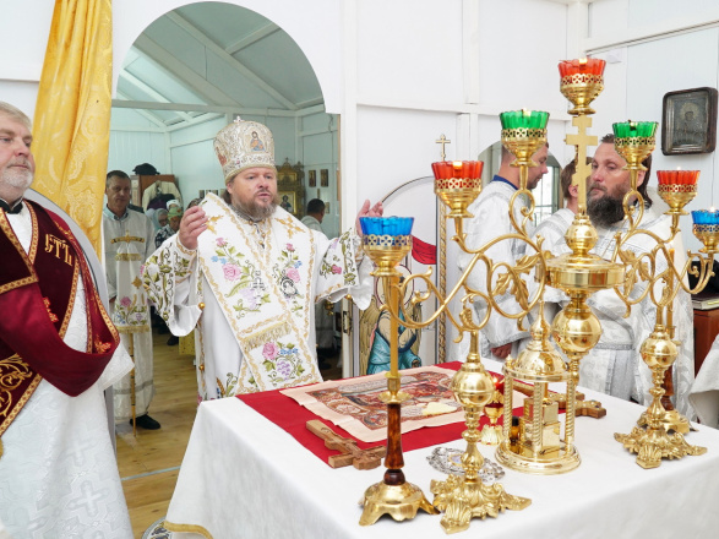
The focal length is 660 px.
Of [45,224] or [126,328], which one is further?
[126,328]

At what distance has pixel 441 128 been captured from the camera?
447cm

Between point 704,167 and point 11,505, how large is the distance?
4.12 metres

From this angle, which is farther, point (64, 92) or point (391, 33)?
point (391, 33)

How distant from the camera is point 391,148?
14.0 feet

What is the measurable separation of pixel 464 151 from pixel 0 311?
3178 mm

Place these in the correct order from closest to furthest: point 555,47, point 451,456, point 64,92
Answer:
point 451,456 < point 64,92 < point 555,47

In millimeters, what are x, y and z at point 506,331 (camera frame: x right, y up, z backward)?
(729, -306, -3240)

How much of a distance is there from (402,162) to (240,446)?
286 centimetres

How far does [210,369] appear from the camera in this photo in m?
3.10

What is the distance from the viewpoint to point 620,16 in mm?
4685

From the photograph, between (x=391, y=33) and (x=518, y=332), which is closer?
(x=518, y=332)

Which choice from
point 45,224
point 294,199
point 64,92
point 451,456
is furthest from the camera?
point 294,199

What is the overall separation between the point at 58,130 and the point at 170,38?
32.7 inches

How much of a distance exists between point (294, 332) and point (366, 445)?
1.45m

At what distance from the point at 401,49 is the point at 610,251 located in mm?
2060

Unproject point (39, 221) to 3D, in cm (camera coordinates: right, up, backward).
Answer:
(-111, 17, -238)

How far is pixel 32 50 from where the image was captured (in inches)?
128

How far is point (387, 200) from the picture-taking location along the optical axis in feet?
13.8

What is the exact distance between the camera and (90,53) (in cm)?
320

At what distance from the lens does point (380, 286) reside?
158 inches

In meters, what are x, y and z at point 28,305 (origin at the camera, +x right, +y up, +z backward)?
(-1.04, -0.11, -2.16)

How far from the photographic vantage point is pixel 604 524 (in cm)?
136
